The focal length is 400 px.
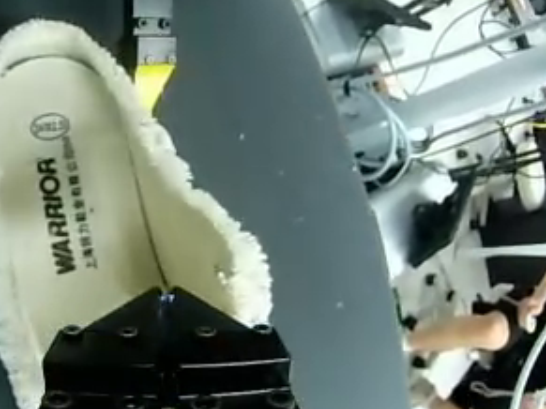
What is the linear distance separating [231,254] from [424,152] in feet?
3.929

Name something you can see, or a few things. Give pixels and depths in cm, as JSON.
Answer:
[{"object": "fleece insole", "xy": [81, 235], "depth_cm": 15.5}]

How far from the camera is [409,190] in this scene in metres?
1.076

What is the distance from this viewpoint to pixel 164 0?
160 millimetres

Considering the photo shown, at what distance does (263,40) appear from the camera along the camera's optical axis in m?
0.259

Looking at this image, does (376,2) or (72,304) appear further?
(376,2)

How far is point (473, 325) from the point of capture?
1.076 meters

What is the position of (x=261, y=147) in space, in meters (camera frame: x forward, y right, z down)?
(0.246, -0.007, -0.035)

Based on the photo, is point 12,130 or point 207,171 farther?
point 207,171

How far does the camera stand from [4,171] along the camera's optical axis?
0.136 metres

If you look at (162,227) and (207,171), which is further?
(207,171)

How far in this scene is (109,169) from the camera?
16.2 cm

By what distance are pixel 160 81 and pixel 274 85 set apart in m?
0.105

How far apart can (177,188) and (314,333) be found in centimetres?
17.0

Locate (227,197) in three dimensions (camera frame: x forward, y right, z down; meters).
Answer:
(0.228, -0.026, -0.004)

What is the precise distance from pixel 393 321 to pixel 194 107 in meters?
0.230

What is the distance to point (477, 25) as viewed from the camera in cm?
251.2

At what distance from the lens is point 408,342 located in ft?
4.443
